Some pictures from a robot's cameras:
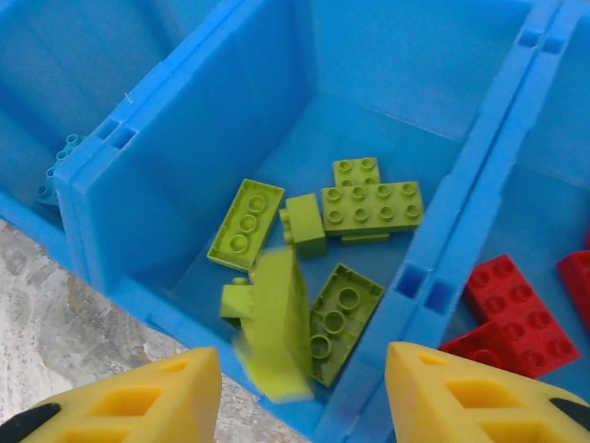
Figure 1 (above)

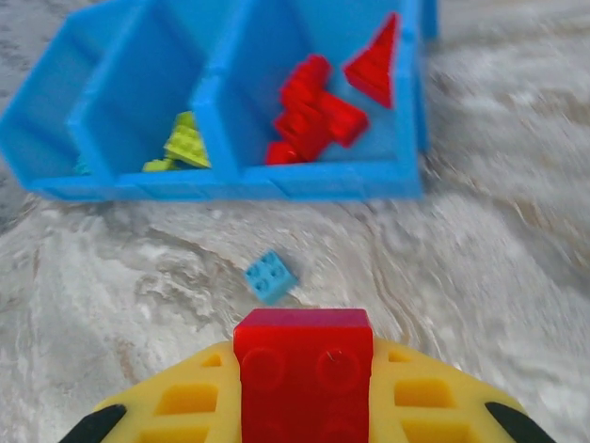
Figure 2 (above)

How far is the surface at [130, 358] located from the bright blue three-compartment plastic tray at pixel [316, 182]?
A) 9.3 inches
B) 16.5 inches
A
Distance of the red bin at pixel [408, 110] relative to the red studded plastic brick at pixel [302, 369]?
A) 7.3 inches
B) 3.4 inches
A
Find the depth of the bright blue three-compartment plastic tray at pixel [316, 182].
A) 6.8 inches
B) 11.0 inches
B
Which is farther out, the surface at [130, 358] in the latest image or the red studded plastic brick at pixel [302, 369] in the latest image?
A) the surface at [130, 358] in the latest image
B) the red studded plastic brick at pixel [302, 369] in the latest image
A
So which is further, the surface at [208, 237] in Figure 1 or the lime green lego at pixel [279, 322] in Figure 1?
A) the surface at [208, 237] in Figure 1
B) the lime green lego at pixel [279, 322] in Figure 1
A
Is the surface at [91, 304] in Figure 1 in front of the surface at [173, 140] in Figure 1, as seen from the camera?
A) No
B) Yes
A
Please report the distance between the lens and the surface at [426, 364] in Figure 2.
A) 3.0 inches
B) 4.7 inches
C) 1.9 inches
A
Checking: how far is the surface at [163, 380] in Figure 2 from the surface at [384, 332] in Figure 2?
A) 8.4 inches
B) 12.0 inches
A
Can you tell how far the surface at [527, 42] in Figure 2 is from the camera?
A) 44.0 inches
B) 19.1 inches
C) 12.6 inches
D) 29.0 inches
C
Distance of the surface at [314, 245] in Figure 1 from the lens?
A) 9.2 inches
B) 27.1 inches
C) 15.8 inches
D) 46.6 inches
A
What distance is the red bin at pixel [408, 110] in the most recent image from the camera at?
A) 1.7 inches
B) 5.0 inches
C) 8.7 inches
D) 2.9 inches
C
